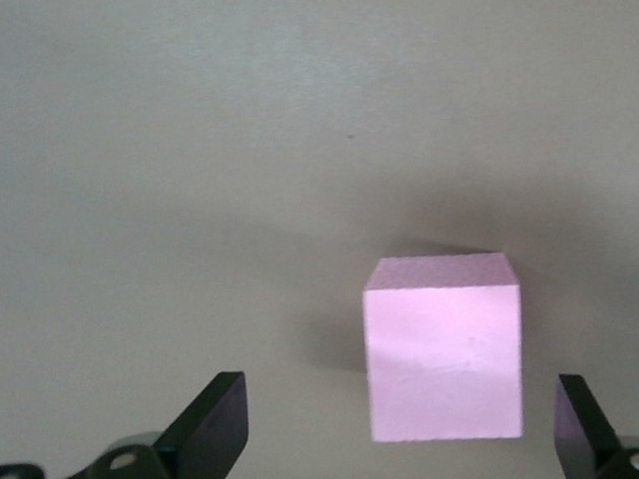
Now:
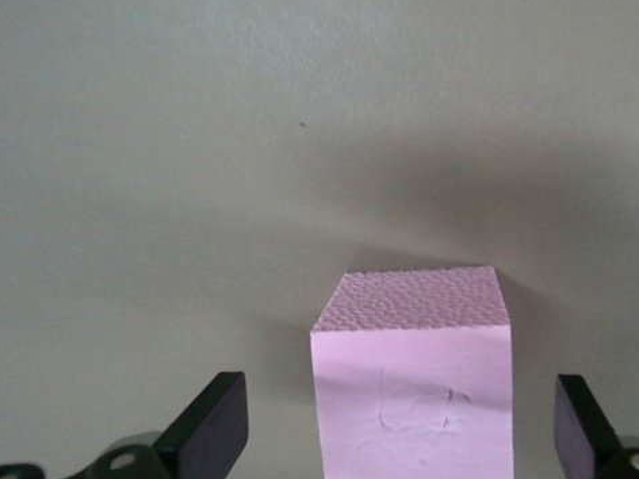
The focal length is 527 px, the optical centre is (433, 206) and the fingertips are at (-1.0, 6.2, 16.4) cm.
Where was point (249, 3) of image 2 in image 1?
[310, 41]
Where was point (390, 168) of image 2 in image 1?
[419, 172]
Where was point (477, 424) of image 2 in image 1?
[492, 365]
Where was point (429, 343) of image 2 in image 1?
[456, 299]
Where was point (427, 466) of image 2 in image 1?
[452, 399]
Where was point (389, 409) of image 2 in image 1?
[423, 352]
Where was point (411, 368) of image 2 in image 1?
[441, 319]
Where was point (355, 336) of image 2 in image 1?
[398, 293]
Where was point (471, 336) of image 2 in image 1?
[488, 293]
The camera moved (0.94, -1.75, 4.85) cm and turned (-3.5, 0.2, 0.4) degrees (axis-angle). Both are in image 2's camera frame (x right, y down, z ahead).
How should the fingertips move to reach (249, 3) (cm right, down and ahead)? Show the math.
Same point in image 1: (310, 41)
Lens distortion: small
With the camera's turn undone = (310, 41) rotated by (3.5, -0.2, -0.4) degrees = (304, 6)
Shift in x = 304 - 249 = 55 px
Pixels from centre = 304 - 433 = -129 px
Depth = (focal length * move right - pixels from centre * move ahead) / shift = (527 * 0.94 - (-129) * 4.85) / 55 = (495.38 - (-625.65)) / 55 = 1121.03 / 55 = 20.4 cm
Right of the camera = (x - centre x) * depth / focal length = (249 - 433) * 20.4 / 527 = -7.1 cm
Down from the camera = (y - centre y) * depth / focal length = (3 - 206) * 20.4 / 527 = -7.9 cm
Offset = (right, down, depth) - fingertips = (-7.1, -7.9, 20.4) - (-1.0, 6.2, 16.4) = (-6.1, -14.1, 4.0) cm
Between the fingers? no
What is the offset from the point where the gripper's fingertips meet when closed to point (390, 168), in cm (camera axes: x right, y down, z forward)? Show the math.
Same point in image 1: (419, 172)
Lens distortion: small
With the camera's turn undone = (419, 172) rotated by (3.5, -0.2, -0.4) degrees = (417, 140)
Shift in y = 140 - 168 = -28 px
Pixels from centre = 140 - 206 = -66 px
Depth = (focal length * move down - pixels from centre * move ahead) / shift = (527 * (-1.75) - (-66) * 4.85) / (-28) = (-922.25 - (-320.1)) / (-28) = -602.15 / (-28) = 21.5 cm
Right of the camera = (x - centre x) * depth / focal length = (390 - 433) * 21.5 / 527 = -1.8 cm
Down from the camera = (y - centre y) * depth / focal length = (168 - 206) * 21.5 / 527 = -1.6 cm
Offset = (right, down, depth) - fingertips = (-1.8, -1.6, 21.5) - (-1.0, 6.2, 16.4) = (-0.8, -7.8, 5.1) cm
Between the fingers? no
